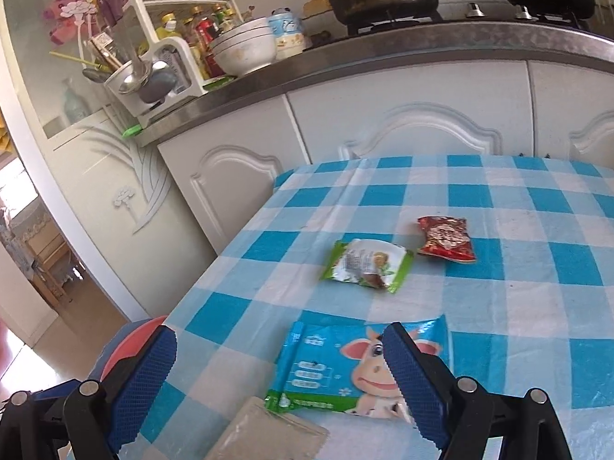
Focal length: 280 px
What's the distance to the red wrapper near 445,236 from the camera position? Around 21.9 cm.
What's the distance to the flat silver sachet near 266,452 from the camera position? Around 14.2 cm.
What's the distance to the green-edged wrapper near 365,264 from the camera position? Around 22.3 cm.
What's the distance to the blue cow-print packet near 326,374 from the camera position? Around 16.7 cm.
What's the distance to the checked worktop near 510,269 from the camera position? Around 18.4 cm.
